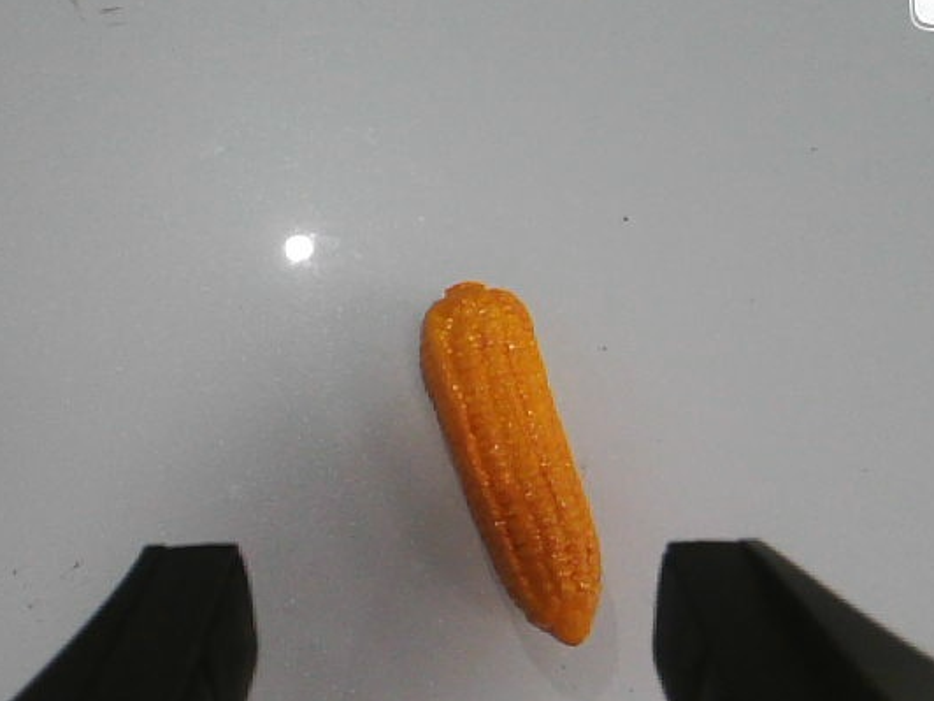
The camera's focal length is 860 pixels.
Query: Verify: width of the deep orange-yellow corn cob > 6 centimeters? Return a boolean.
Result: False
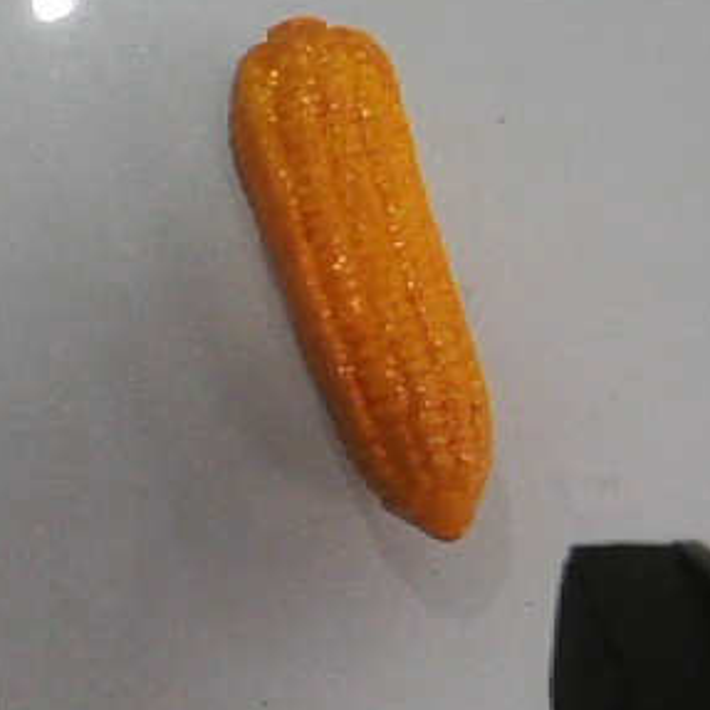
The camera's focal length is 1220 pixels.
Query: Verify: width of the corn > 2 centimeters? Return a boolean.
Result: True
